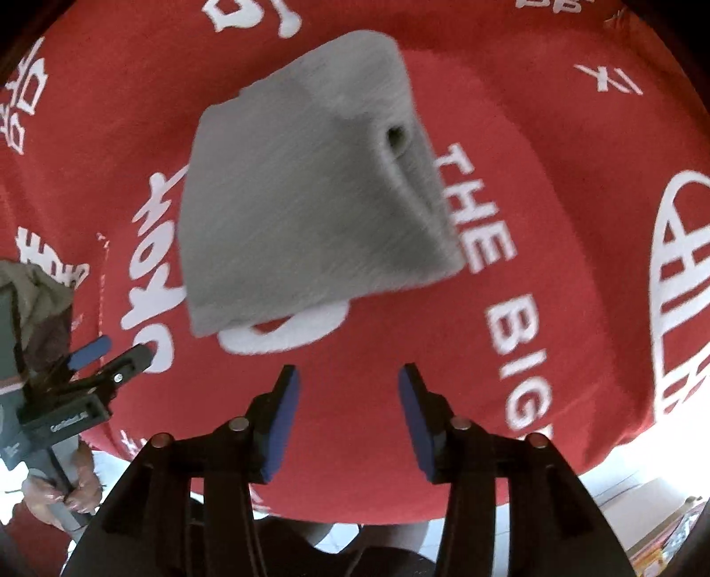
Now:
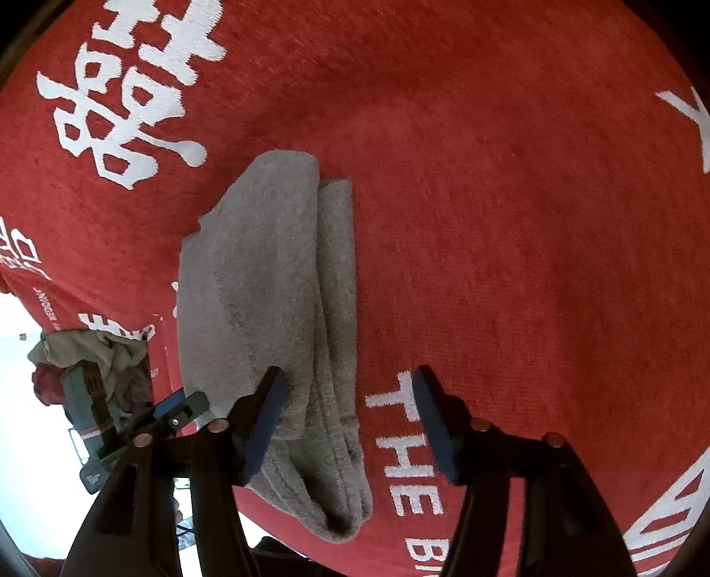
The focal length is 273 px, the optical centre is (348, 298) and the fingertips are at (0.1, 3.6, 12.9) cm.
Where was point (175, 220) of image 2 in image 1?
[218, 82]
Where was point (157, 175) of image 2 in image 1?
[249, 30]
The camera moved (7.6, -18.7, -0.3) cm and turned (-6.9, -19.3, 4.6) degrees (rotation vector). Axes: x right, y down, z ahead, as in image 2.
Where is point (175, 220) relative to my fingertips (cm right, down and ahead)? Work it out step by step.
Same point in image 1: (218, 82)
Lens distortion: too large to triangulate
Depth by eye ≈ 22.6 cm
Right of the camera ≈ -17.4 cm
Down from the camera ≈ -7.8 cm
From the fingertips = (right, down, depth) - fingertips = (-17.4, -7.8, 22.6) - (0.1, 3.6, 12.9) = (-17.5, -11.4, 9.7) cm
Would closing now pinch that exact spot? no
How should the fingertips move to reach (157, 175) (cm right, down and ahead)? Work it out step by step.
Same point in image 1: (249, 30)
Lens distortion: too large to triangulate
Depth by eye ≈ 16.0 cm
Right of the camera ≈ -15.2 cm
Down from the camera ≈ -9.7 cm
From the fingertips = (right, down, depth) - fingertips = (-15.2, -9.7, 16.0) - (0.1, 3.6, 12.9) = (-15.3, -13.3, 3.1) cm
Would closing now pinch that exact spot? no
